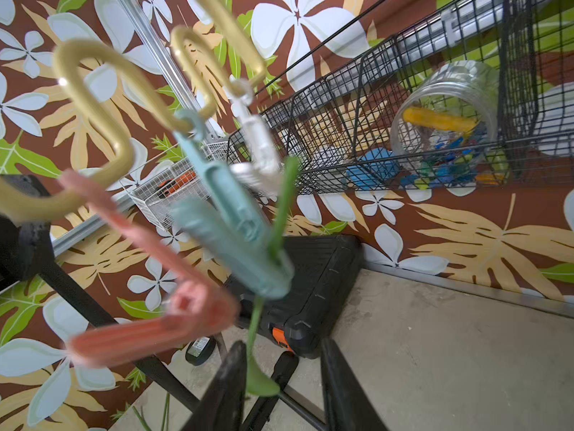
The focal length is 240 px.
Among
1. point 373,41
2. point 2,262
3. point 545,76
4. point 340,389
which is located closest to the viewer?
point 340,389

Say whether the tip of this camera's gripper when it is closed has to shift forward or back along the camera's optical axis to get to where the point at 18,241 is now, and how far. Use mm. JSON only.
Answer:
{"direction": "forward", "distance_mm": 44}

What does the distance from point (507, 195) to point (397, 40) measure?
244 millimetres

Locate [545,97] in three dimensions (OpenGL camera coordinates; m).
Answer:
(0.267, 0.114, -0.256)

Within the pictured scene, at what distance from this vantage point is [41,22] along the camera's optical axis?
529mm

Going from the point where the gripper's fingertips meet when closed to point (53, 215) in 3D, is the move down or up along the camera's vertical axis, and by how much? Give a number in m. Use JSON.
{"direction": "up", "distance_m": 0.050}

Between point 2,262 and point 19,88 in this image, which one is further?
point 19,88

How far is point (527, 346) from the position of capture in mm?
334

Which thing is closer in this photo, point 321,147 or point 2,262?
point 2,262

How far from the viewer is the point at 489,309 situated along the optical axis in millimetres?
390

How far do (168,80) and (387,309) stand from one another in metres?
0.788

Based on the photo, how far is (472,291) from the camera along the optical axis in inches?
17.06

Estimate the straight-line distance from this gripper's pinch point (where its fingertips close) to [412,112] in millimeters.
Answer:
285

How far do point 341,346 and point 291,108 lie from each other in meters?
0.427

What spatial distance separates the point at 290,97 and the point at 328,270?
0.332m

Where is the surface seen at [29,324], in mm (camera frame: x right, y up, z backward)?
(-580, -229, -529)

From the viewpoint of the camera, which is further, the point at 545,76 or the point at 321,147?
the point at 321,147

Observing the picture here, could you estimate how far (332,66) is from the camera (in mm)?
383

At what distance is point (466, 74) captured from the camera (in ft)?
0.688

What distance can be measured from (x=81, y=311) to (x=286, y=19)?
468 mm

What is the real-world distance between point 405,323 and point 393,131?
1.114ft

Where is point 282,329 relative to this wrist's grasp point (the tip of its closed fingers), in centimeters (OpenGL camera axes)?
(-0.7, -15.7, -37.6)

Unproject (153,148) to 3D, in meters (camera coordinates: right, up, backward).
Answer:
(-0.381, 0.176, -0.677)

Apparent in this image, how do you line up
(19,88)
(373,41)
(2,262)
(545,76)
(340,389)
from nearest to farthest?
(340,389), (2,262), (545,76), (373,41), (19,88)

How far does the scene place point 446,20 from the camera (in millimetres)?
244

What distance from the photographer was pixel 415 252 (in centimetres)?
50.8

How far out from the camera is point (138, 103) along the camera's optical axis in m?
0.652
